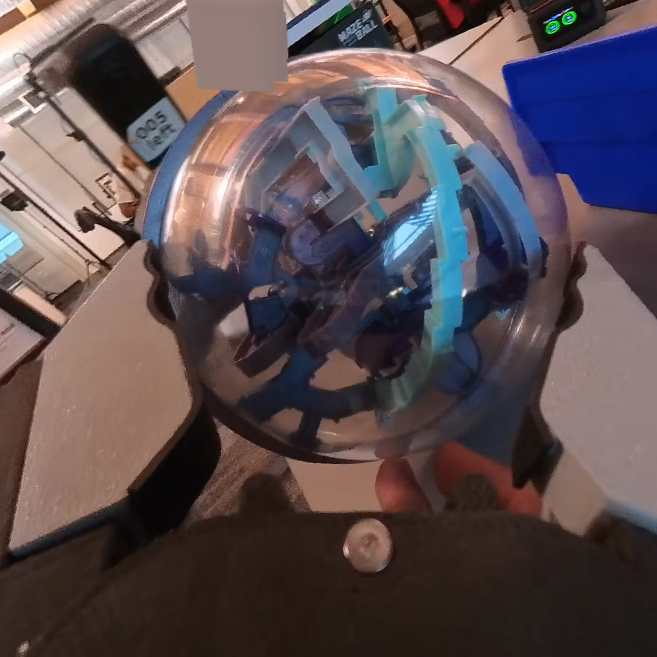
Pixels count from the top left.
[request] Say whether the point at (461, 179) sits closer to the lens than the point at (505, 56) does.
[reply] Yes
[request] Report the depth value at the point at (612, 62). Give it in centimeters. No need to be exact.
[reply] 14 centimeters
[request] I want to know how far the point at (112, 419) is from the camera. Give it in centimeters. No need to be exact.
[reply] 8 centimeters
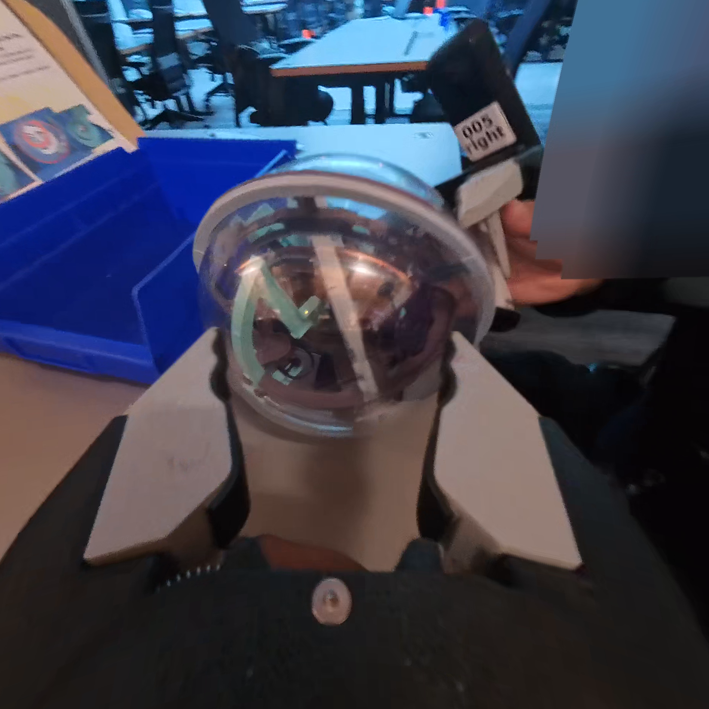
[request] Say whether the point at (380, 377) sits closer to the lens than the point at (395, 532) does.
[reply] Yes
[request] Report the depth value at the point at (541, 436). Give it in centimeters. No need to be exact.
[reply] 8 centimeters
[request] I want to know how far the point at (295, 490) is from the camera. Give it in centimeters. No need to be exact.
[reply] 22 centimeters
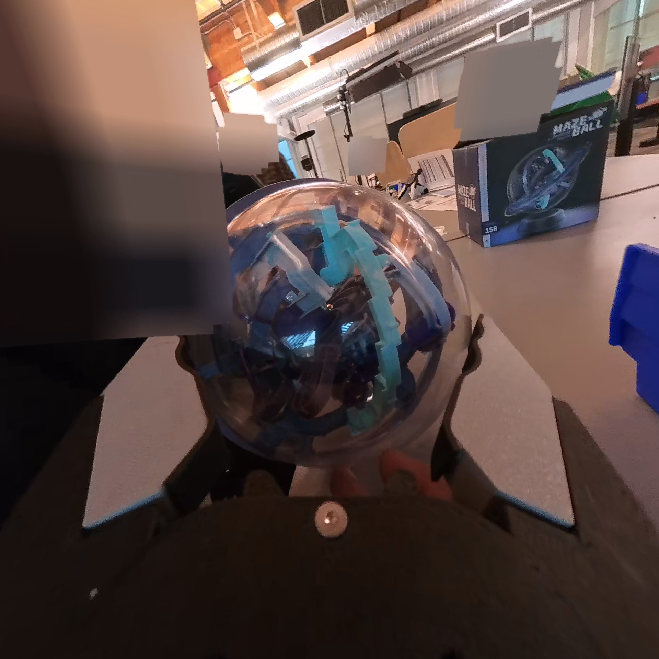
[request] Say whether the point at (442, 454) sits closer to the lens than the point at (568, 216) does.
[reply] Yes
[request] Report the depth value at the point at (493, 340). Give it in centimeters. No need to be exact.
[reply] 10 centimeters
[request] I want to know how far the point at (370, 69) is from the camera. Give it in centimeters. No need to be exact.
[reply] 132 centimeters
